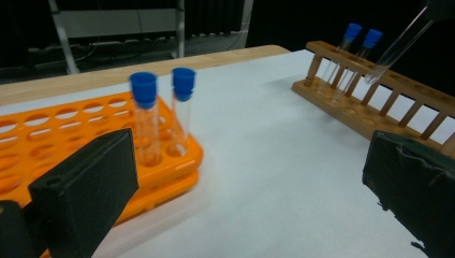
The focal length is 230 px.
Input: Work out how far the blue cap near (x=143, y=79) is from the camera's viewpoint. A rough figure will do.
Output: 14 centimeters
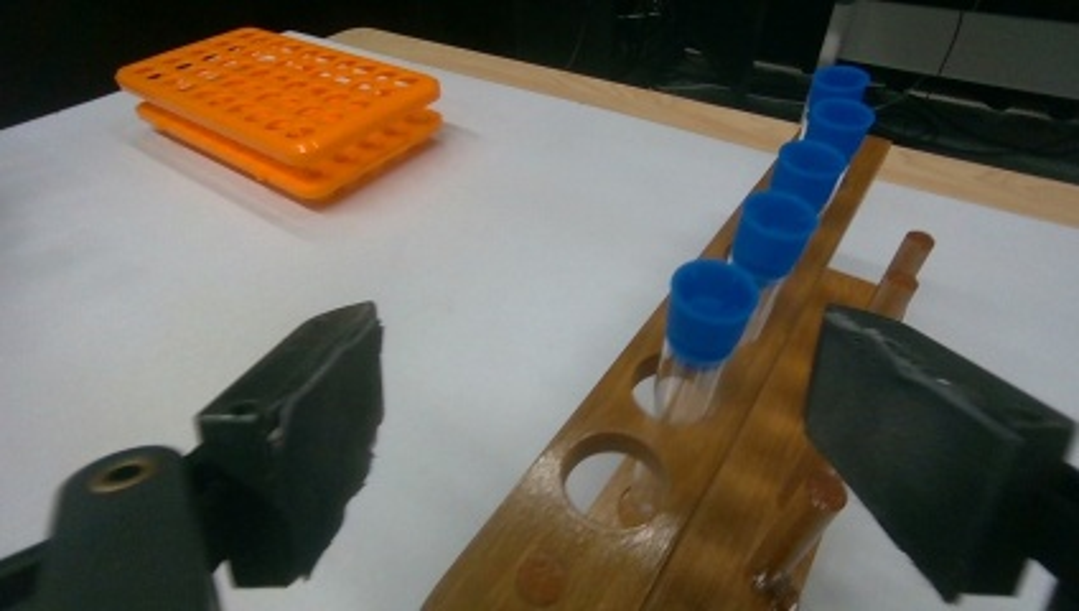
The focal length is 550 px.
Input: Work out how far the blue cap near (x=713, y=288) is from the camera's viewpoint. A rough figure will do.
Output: 11 centimeters
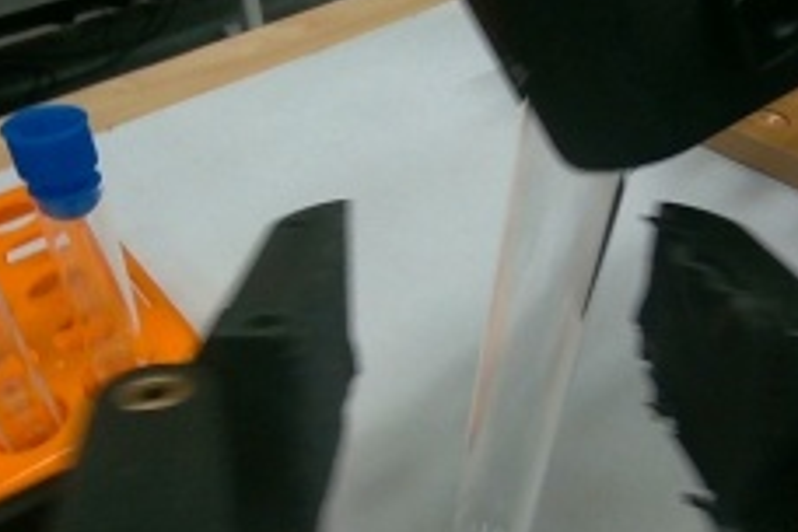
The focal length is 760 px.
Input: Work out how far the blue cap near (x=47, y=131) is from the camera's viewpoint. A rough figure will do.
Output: 15 centimeters
